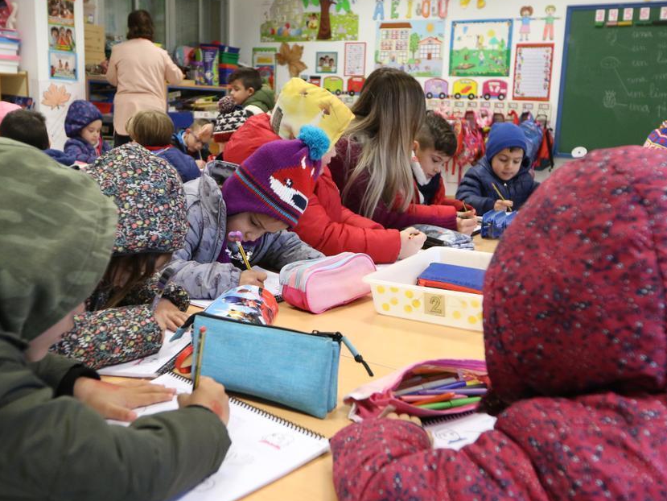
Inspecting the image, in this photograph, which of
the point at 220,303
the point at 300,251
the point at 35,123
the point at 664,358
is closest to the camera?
the point at 664,358

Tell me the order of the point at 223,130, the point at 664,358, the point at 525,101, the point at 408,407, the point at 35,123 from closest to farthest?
the point at 664,358
the point at 408,407
the point at 35,123
the point at 223,130
the point at 525,101

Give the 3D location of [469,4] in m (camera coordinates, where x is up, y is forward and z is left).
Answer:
(2.21, 5.74, -1.22)

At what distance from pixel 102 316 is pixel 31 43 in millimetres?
4531

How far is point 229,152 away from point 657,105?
431 centimetres

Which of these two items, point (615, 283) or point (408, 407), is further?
point (408, 407)

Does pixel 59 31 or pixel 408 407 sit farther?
pixel 59 31

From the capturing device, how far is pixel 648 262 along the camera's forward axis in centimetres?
62

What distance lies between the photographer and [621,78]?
5274mm

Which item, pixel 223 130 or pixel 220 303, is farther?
pixel 223 130

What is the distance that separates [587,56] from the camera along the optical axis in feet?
17.5

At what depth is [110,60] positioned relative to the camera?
5.15 m

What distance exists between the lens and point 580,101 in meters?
5.43

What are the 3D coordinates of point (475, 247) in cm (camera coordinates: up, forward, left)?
(1, 253, -56)

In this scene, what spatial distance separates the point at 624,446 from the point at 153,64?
5108mm

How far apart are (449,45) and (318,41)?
4.73ft

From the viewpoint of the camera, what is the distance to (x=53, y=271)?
28.4 inches

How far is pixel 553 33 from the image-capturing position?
545 cm

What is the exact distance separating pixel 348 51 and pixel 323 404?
19.2ft

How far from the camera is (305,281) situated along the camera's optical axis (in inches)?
61.5

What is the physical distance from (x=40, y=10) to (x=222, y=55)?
2.11 metres

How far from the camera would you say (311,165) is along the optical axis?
197 cm

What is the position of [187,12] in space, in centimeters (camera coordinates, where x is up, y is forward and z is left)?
(249, 668, 153)
